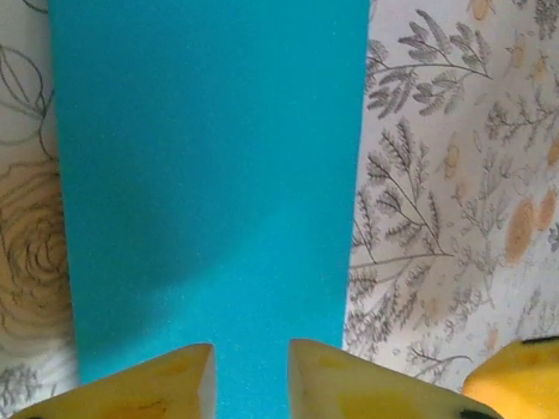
Comparing pixel [261, 137] and pixel [514, 23], the smaller distance from the camera belongs to pixel [261, 137].
The estimated depth of pixel [351, 357] from the camera is 3.3 in.
Pixel [261, 137] and pixel [514, 23] sit about 6.1 in from each other.
The distance from the camera to pixel [214, 320] is 4.9 in.
From the viewpoint of this photo, pixel [266, 165] is 5.0 in away.
The picture puts pixel [362, 377] at a depth of 3.0 in.
